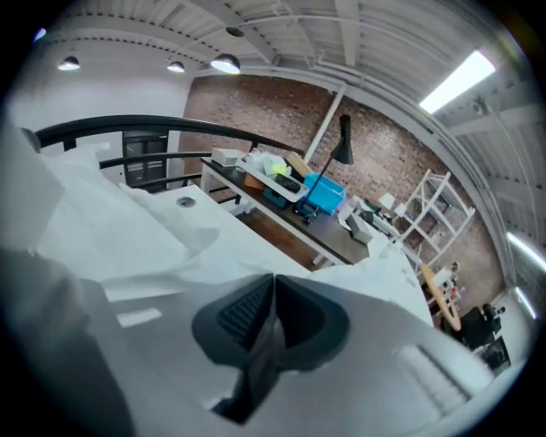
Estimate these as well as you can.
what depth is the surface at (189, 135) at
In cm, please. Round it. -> It's 415 centimetres away.
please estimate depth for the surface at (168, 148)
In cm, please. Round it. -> The surface at (168, 148) sits about 440 centimetres away.
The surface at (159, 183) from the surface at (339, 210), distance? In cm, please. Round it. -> About 127 centimetres apart.
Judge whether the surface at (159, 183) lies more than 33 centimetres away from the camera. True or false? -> true
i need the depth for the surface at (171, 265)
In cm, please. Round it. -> Maybe 22 centimetres.
